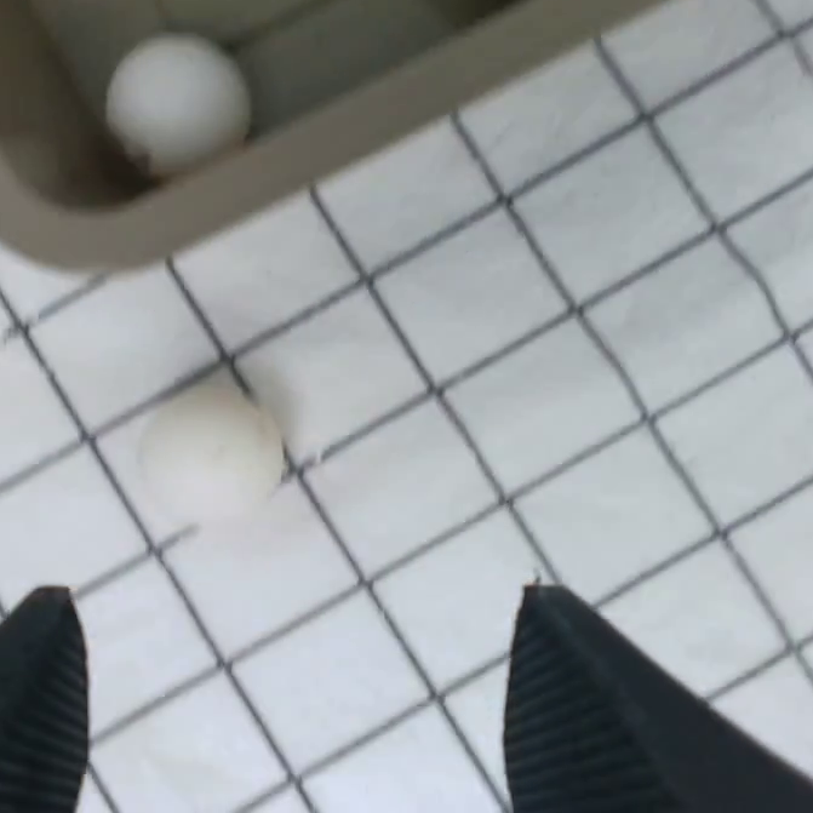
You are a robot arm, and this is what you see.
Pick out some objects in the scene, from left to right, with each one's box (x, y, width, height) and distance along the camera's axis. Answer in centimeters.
- white ball: [107, 34, 144, 143], 29.6 cm
- white ball: [139, 380, 146, 145], 28.6 cm

